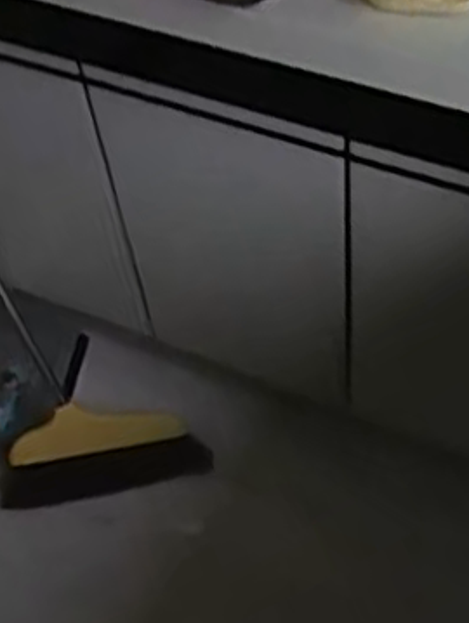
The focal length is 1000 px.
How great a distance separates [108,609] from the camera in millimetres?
1619

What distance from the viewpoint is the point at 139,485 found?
158.2cm

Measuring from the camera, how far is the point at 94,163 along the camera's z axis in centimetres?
142.1

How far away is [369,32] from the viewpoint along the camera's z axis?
3.152ft

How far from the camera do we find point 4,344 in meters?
1.72

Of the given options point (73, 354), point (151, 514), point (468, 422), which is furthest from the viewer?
point (73, 354)

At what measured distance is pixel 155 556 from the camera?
1592 millimetres

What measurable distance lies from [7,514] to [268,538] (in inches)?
16.28

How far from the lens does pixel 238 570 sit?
158.1cm

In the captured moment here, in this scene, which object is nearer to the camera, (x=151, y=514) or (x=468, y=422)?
(x=468, y=422)

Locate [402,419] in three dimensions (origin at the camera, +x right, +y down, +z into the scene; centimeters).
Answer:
(25.2, 16.2, 148.0)

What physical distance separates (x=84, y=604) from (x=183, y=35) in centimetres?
97.8

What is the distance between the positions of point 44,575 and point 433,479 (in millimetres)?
639

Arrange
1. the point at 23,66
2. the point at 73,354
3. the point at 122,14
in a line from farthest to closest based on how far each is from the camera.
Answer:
the point at 73,354
the point at 23,66
the point at 122,14

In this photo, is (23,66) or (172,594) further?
(172,594)

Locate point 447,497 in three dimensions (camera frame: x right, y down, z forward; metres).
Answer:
(0.323, 0.283, 1.486)

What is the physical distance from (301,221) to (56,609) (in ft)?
2.43

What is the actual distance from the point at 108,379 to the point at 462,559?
699 mm

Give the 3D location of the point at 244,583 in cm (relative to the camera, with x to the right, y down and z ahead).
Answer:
(1.5, 43.8, 158.2)

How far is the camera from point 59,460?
5.117 feet

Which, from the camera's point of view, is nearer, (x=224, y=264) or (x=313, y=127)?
(x=313, y=127)

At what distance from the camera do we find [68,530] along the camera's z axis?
1588mm

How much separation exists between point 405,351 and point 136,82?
0.54m
